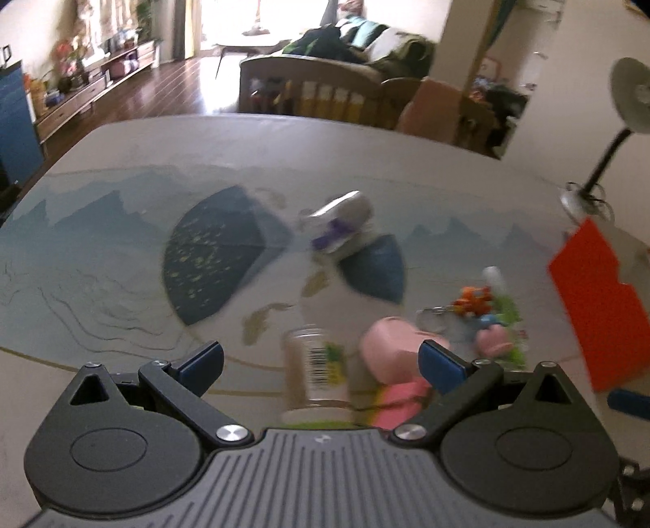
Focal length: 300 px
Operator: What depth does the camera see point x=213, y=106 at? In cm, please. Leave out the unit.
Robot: 234.7
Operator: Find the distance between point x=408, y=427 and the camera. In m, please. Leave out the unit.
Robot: 0.063
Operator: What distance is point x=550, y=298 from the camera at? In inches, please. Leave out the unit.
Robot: 12.7
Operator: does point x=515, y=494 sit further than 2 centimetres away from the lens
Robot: Yes.
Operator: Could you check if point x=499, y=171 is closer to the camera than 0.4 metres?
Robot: No.
